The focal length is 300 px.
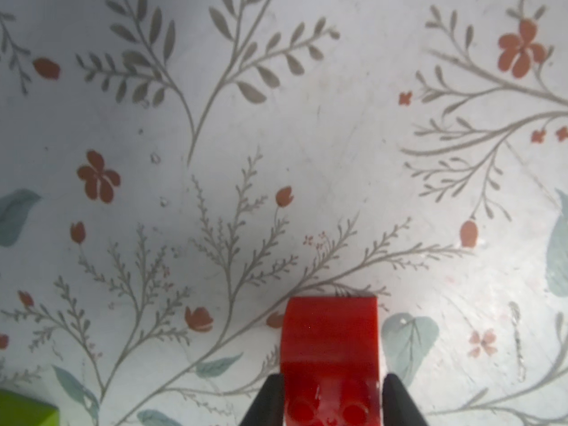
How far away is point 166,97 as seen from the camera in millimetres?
109

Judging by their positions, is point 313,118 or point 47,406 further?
point 47,406

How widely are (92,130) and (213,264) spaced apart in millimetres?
61

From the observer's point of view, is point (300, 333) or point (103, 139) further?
point (103, 139)

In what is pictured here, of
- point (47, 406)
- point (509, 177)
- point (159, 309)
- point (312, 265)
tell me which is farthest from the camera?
point (47, 406)

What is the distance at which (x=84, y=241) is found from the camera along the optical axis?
0.13 meters

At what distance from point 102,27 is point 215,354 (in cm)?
11.5

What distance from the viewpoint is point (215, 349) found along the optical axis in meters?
0.13

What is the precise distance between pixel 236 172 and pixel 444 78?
0.07m

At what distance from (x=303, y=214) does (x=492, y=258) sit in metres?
0.06

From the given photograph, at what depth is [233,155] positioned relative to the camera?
0.11 meters

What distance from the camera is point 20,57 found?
120 millimetres

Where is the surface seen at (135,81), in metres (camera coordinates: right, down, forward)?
(-0.048, -0.041, 0.110)

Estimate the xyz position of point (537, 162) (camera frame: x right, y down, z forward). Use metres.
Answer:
(0.076, -0.014, 0.080)

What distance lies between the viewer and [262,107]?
0.10 metres

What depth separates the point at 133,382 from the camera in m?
0.14

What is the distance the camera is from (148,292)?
0.13 metres

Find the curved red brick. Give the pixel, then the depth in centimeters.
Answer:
(329, 336), 9.2 centimeters
